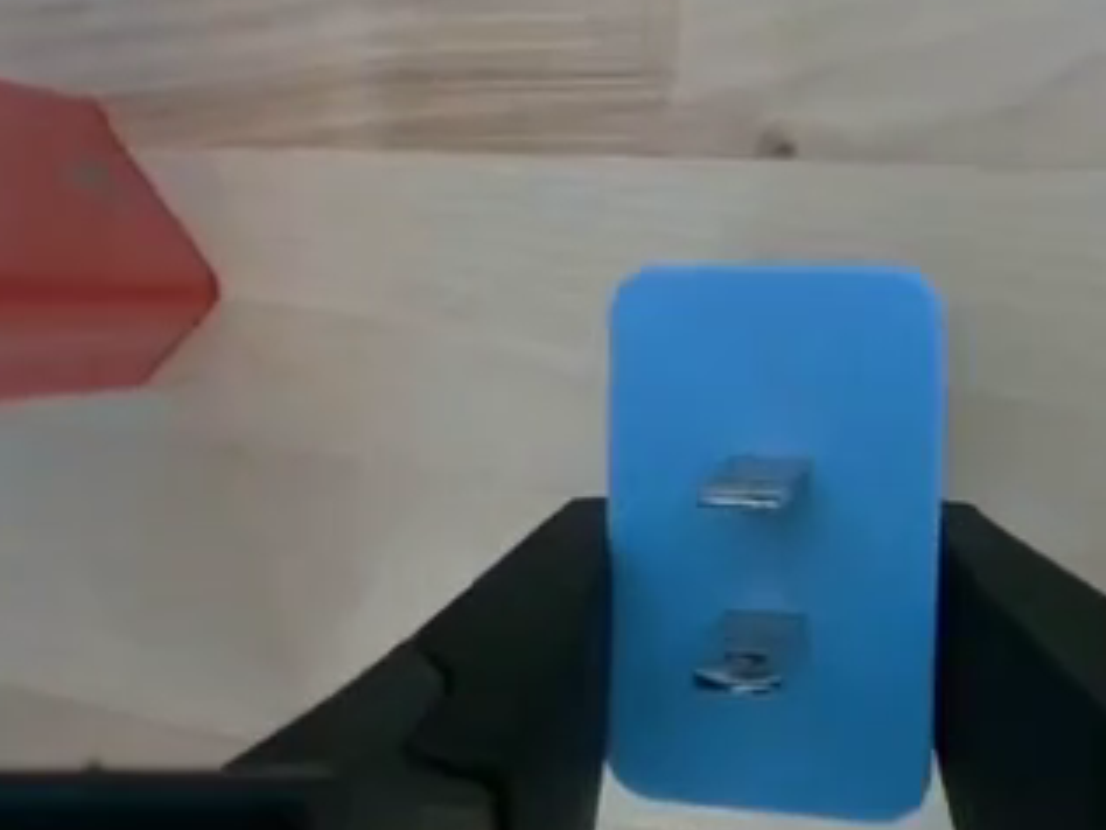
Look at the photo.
(1) Planning a pinch grasp on the blue block seen at (775, 358): how wide is it? (Unit: mm) A rough figure will do. Number only.
Solution: 27
